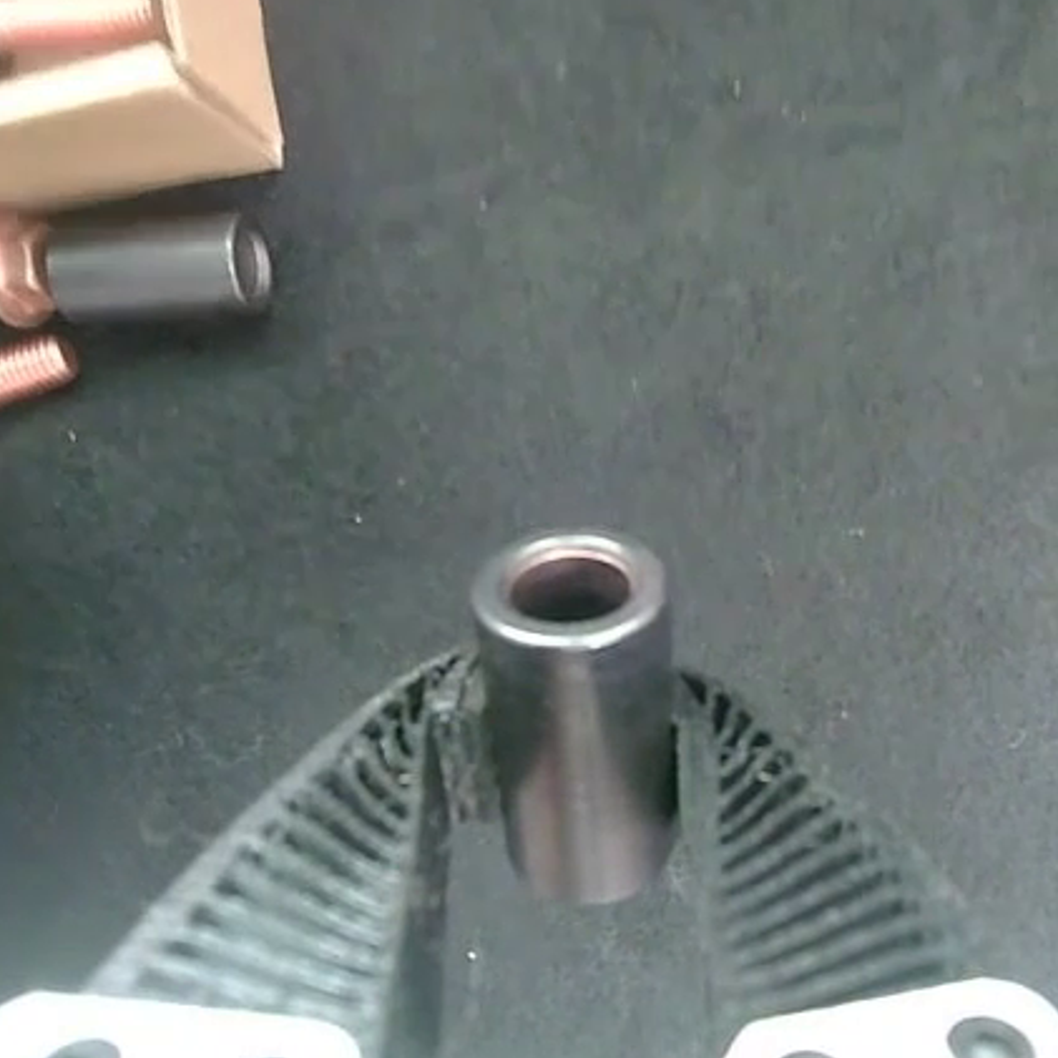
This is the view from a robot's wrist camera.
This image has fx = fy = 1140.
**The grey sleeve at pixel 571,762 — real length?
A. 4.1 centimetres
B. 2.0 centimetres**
A

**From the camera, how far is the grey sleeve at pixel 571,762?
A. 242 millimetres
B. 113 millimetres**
B

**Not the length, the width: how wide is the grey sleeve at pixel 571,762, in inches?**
0.7 inches

